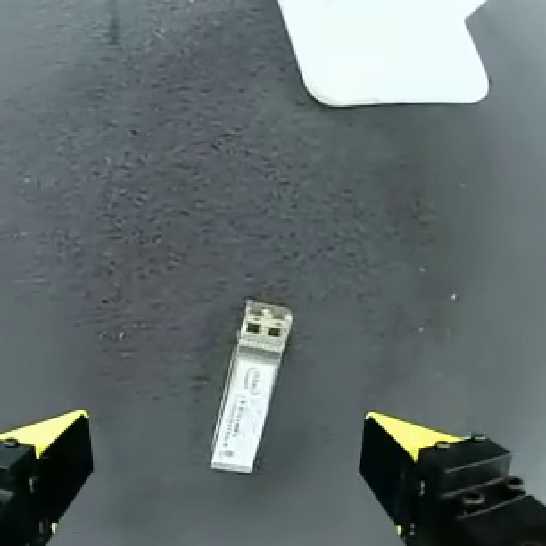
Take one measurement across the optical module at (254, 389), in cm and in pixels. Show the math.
Real size ≈ 1.4 cm
Edges: (226, 382), (271, 394)
Size in the image = sqrt((271 - 226)^2 + (394 - 382)^2) = 47 px
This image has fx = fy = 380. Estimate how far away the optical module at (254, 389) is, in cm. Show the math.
Distance from the camera = focal length * real size / size in the image = 380 * 1.4 / 47 = 11.3 cm
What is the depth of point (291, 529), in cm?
12.1
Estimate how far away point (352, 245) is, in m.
0.117
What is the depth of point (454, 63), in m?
0.110
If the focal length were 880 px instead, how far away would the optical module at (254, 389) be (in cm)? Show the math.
Distance from the camera = focal length * real size / size in the image = 880 * 1.4 / 47 = 26.2 cm
